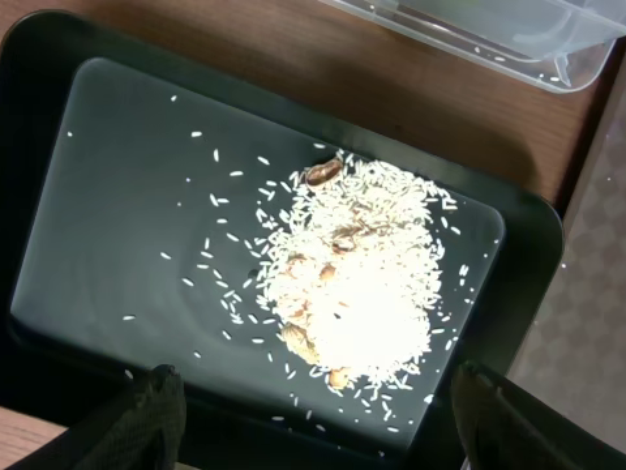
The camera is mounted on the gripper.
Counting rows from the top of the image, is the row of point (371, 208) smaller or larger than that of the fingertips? Smaller.
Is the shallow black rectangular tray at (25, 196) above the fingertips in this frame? Yes.
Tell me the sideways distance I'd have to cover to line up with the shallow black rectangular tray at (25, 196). 15.1 centimeters left.
